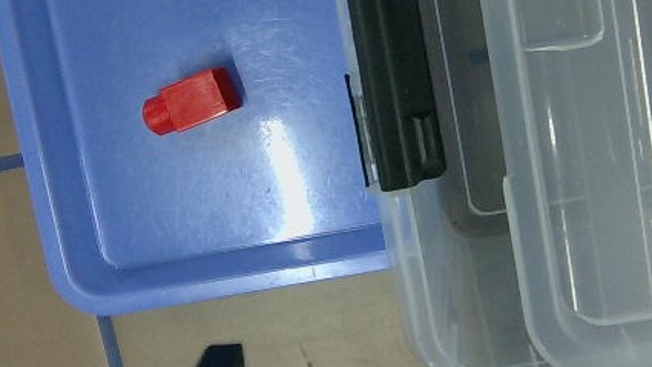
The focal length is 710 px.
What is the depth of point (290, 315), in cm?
50.8
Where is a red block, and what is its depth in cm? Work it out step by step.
Pixel: (201, 97)
Edge pixels: (144, 120), (234, 84)
Size in pixels = √((234 - 144)² + (120 - 84)²) = 97 px
Real size ≈ 6.3 cm
Depth = focal length · real size / size in pixels = 710 · 6.3 / 97 = 46.1 cm
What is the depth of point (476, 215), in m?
0.50
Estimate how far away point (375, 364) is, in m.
0.51
